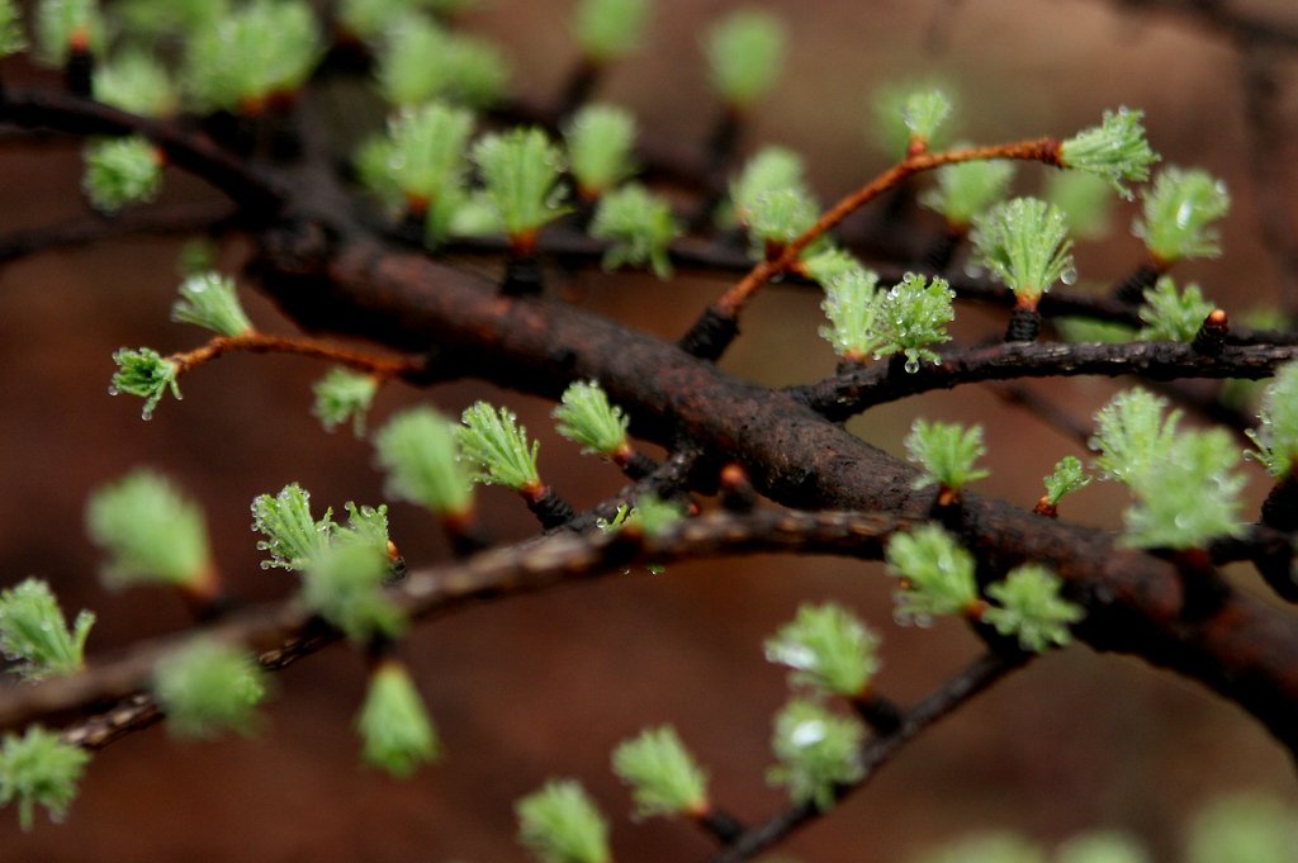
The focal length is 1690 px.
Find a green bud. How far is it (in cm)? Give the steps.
Position in the image: (148, 532)
Edge pixels: (96, 491), (208, 578)
Span in pixels = √((208 - 96)² + (578 - 491)²) = 142 px
Real span ≈ 1.2 cm
Distance = focal length · real span / span in pixels = 1690 · 1.2 / 142 = 14.3 cm
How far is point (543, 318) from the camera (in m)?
0.21
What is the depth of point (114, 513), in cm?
14.3
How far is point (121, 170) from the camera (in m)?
0.21
